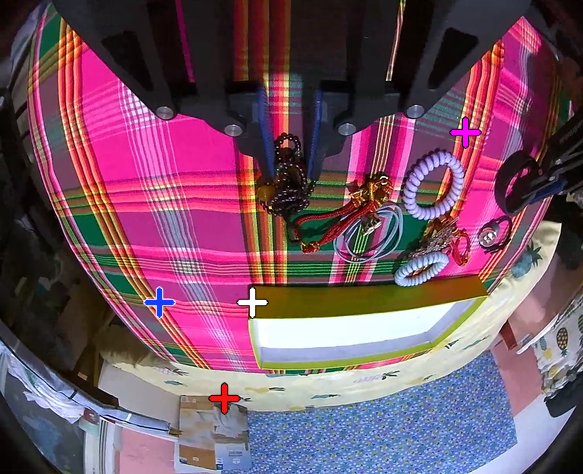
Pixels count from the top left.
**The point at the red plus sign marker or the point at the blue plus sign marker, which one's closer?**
The point at the blue plus sign marker.

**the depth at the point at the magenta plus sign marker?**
10.9 centimeters.

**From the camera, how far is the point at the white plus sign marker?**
17.9 centimeters.

